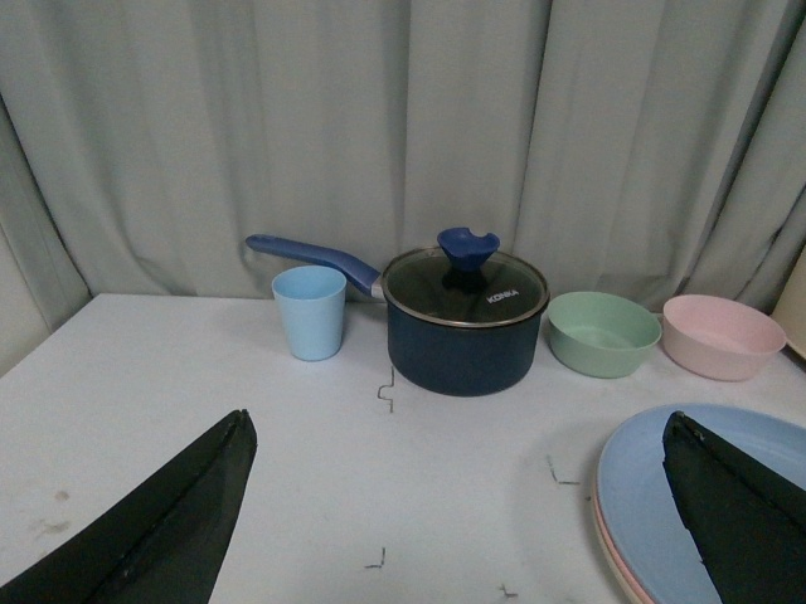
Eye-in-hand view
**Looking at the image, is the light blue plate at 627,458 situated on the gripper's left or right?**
The answer is right.

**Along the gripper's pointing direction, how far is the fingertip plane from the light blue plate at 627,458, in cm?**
The light blue plate at 627,458 is 21.0 cm ahead.

